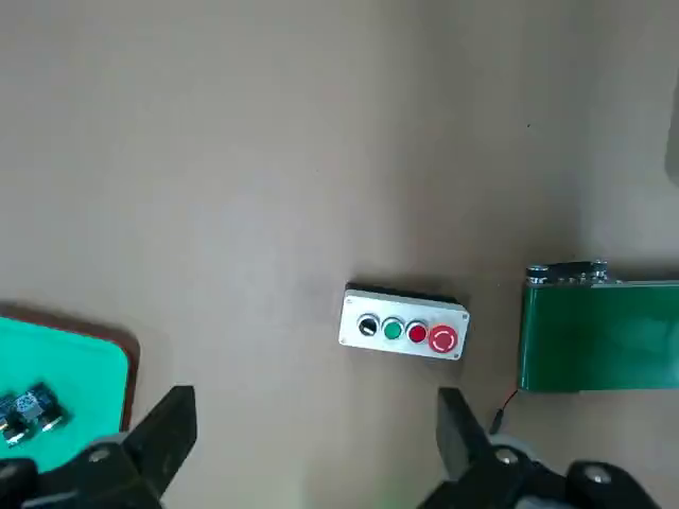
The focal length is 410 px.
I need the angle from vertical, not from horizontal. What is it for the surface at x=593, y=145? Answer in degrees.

90

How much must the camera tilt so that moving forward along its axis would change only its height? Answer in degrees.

11

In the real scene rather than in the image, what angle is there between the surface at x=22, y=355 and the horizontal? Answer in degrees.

0

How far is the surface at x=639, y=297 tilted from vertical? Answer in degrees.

90

